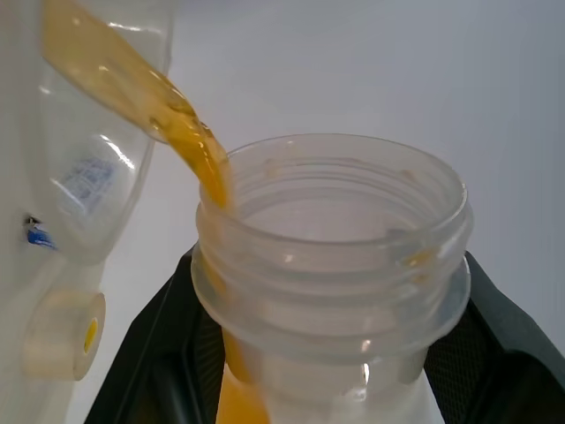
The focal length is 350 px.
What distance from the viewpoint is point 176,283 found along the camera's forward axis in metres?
0.070

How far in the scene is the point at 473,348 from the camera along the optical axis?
6.5 cm

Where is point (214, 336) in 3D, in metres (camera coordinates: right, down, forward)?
(-0.012, 0.024, 0.067)

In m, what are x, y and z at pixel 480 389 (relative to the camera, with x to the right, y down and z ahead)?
(0.038, 0.033, 0.064)

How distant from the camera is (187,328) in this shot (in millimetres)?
62

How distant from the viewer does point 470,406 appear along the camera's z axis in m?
0.066

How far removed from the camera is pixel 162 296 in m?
0.068

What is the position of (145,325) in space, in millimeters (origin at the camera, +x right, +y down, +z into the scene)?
(-24, 21, 64)

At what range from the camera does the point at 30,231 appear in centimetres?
34.5

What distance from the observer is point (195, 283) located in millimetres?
69

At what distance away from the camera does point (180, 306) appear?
66 millimetres

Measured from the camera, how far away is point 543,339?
0.061 m
